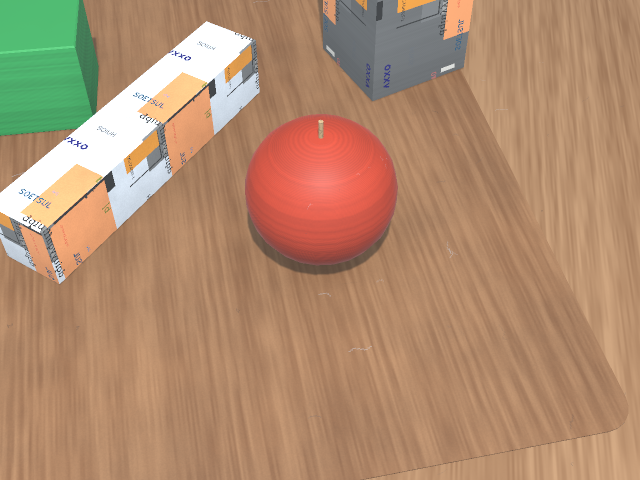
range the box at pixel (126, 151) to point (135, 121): 2.5 cm
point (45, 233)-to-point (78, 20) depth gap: 8.8 cm
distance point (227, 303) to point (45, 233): 9.9 cm
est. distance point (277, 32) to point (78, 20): 14.8 cm
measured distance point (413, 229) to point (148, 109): 16.6 cm
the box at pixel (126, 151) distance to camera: 48.0 cm
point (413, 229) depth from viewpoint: 49.8 cm
